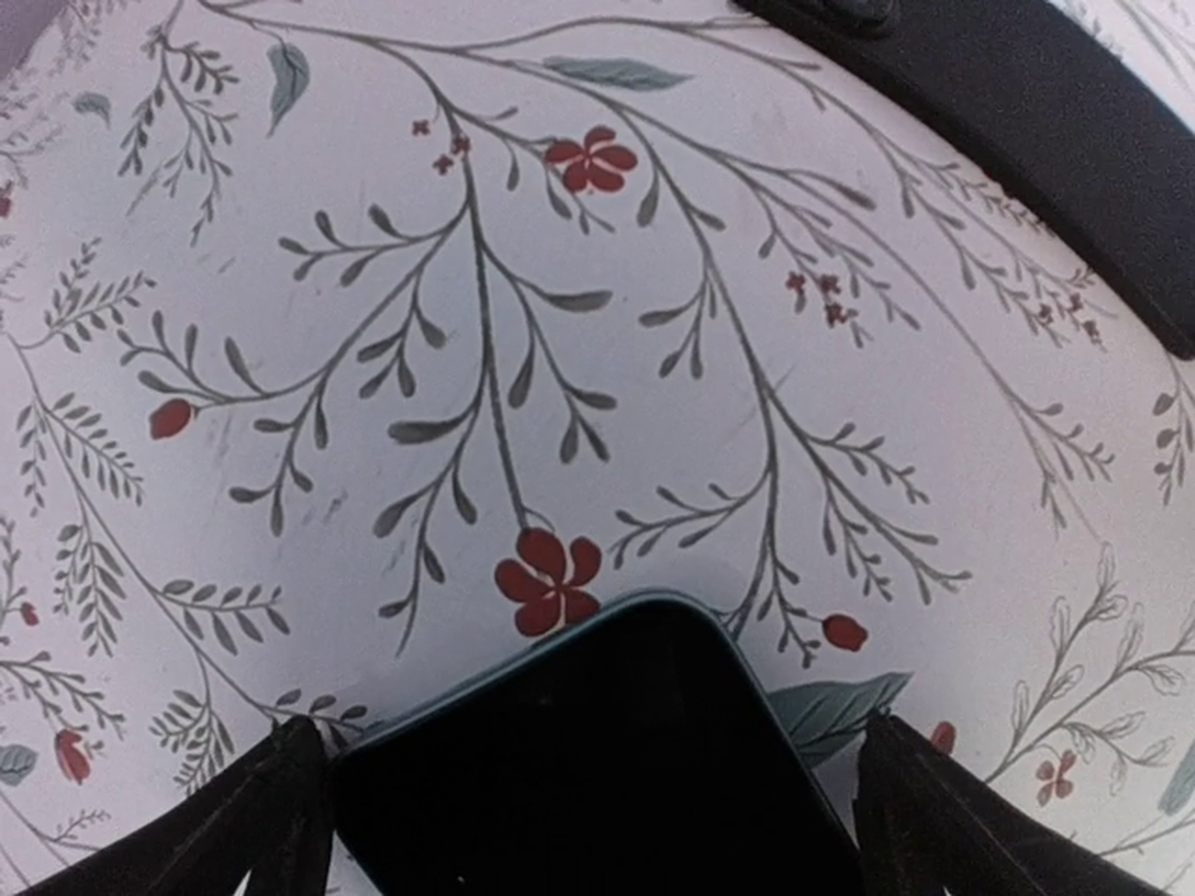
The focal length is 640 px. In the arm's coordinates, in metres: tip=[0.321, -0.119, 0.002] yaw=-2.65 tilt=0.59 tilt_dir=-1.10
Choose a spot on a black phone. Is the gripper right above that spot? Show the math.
Black phone: pixel (620, 760)
Spot straight below the gripper: (593, 759)
Error right in the picture ≈ 0.004 m
Error up in the picture ≈ 0.000 m
Picture right, in the arm's axes = (cos(yaw), sin(yaw)) = (cos(-2.65), sin(-2.65)) = (-0.882, -0.472)
Picture up, in the arm's axes = (-sin(yaw), cos(yaw)) = (0.472, -0.882)
Move = error right × picture right + error up × picture up = 0.004 × (-0.882, -0.472) + 0.000 × (0.472, -0.882) = (-0.004, -0.002) m
Goal = tip + move = (0.321, -0.119) + (-0.004, -0.002) = (0.317, -0.121) m
Distance to move = √((-0.004)² + (-0.002)²) = 0.004 m
Lined up (within 0.02 m)? 0.004 < 0.02, so yes
